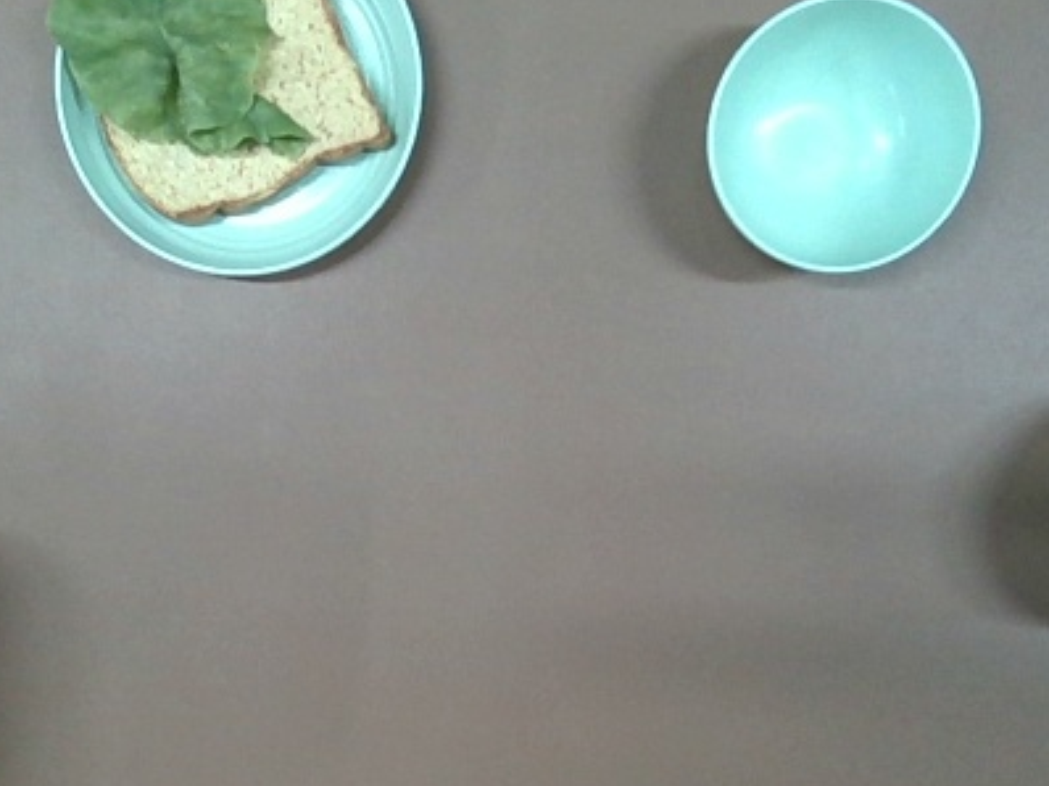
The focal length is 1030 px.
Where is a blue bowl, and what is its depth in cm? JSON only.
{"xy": [844, 117], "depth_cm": 54.8}
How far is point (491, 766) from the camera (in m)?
0.63
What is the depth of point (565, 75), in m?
0.56
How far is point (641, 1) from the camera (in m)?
0.55
